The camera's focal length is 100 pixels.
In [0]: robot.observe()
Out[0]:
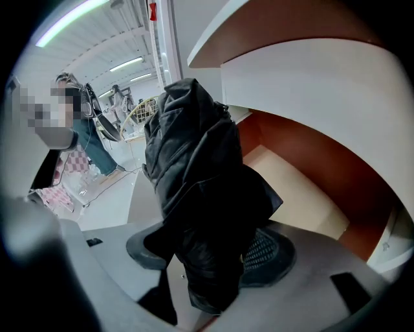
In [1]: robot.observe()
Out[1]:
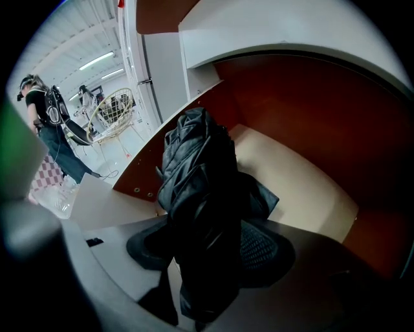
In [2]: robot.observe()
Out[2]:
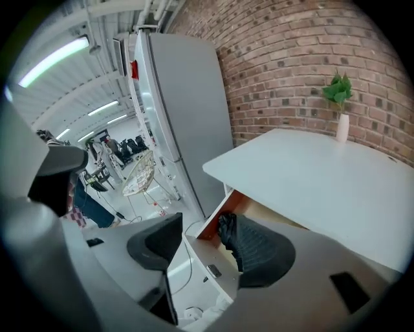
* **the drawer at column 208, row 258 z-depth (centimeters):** 24
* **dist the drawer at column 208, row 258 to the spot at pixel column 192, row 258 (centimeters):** 64
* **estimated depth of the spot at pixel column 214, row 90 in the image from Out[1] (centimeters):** 14
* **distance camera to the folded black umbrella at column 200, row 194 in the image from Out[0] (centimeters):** 7
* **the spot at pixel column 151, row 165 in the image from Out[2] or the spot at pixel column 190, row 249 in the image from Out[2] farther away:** spot at pixel column 151, row 165 in the image from Out[2]
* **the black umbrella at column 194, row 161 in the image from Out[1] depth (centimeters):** 8
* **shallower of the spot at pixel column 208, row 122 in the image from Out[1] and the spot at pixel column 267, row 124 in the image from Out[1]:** spot at pixel column 208, row 122 in the image from Out[1]
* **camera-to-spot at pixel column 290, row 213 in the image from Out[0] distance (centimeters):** 14
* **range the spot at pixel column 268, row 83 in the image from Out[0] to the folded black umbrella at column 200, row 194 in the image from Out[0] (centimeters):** 13
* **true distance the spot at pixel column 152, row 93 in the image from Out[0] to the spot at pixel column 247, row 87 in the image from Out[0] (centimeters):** 611
